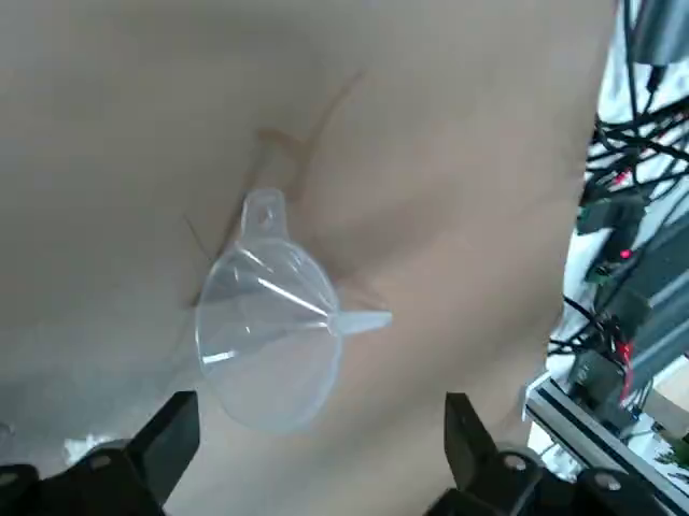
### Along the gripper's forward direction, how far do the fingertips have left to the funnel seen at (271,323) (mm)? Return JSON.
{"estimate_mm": 93}

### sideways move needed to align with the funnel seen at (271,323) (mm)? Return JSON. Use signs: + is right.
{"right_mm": -38}

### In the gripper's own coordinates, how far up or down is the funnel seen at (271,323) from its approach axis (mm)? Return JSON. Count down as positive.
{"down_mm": -4}

